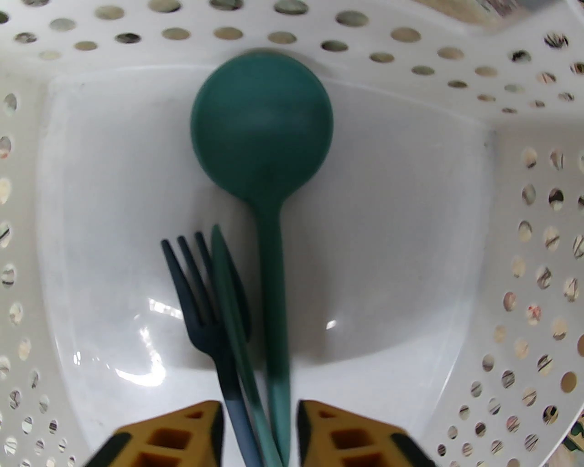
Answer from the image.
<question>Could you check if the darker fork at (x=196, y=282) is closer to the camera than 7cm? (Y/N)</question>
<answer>N</answer>
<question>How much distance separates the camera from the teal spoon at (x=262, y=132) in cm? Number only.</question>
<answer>8.2</answer>
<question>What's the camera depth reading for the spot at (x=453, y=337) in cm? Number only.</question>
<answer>11.5</answer>
